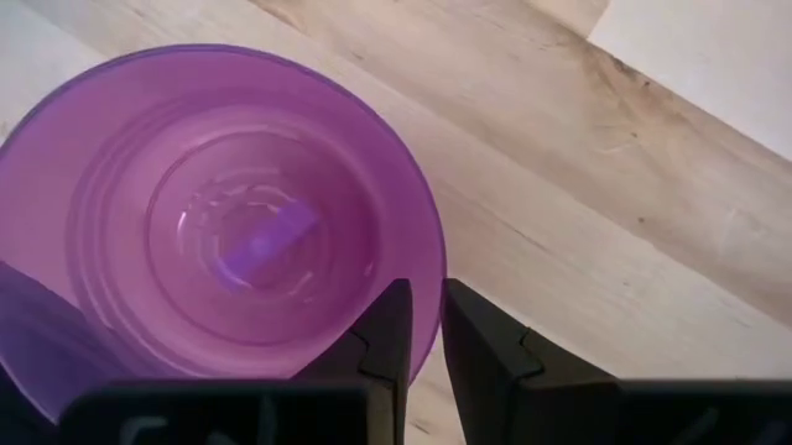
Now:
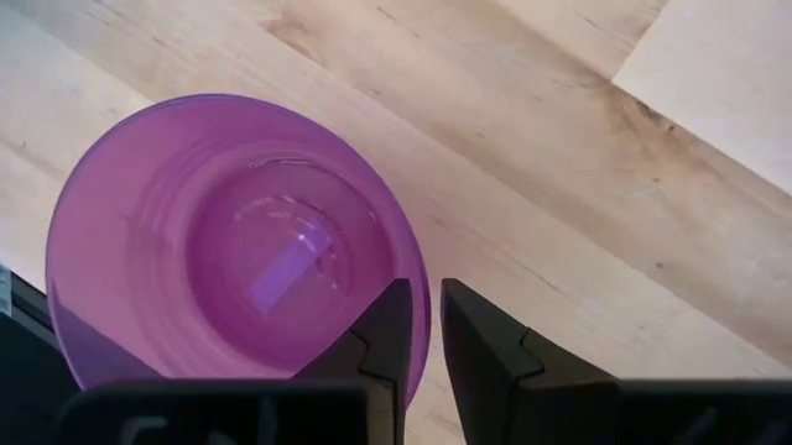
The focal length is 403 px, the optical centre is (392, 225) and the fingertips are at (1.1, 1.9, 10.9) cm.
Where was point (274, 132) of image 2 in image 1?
[257, 92]
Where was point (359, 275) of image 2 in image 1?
[340, 241]
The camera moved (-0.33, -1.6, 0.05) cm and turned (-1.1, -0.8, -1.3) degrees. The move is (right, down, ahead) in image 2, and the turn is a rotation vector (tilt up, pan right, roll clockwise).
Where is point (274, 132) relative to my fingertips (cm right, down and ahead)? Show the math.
In image 1: (257, 92)
Lens distortion: small
Without the rotation = (257, 92) rotated by (1.1, 0.8, 1.3) degrees = (265, 81)
Parallax in y = 81 - 132 = -51 px
Pixels from centre = 81 - 225 = -144 px
Depth = (focal length * move down - pixels from centre * move ahead) / parallax = (403 * (-1.6) - (-144) * 0.05) / (-51) = (-644.8 - (-7.2)) / (-51) = -637.6 / (-51) = 12.5 cm
Right of the camera = (x - centre x) * depth / focal length = (274 - 392) * 12.5 / 403 = -3.7 cm
Down from the camera = (y - centre y) * depth / focal length = (132 - 225) * 12.5 / 403 = -2.9 cm
From the fingertips = (right, down, depth) - fingertips = (-3.7, -2.9, 12.5) - (1.1, 1.9, 10.9) = (-4.8, -4.8, 1.6) cm
Would closing now pinch that exact spot? no
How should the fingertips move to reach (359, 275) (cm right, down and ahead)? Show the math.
In image 1: (340, 241)
Lens distortion: small
Without the rotation = (340, 241) rotated by (1.1, 0.8, 1.3) degrees = (345, 232)
Parallax in y = 232 - 275 = -43 px
Pixels from centre = 232 - 225 = 7 px
Depth = (focal length * move down - pixels from centre * move ahead) / parallax = (403 * (-1.6) - 7 * 0.05) / (-43) = (-644.8 - 0.35) / (-43) = -645.15 / (-43) = 15.0 cm
Right of the camera = (x - centre x) * depth / focal length = (359 - 392) * 15.0 / 403 = -1.2 cm
Down from the camera = (y - centre y) * depth / focal length = (275 - 225) * 15.0 / 403 = 1.9 cm
From the fingertips = (right, down, depth) - fingertips = (-1.2, 1.9, 15.0) - (1.1, 1.9, 10.9) = (-2.3, 0.0, 4.1) cm
Would closing now pinch that exact spot? no
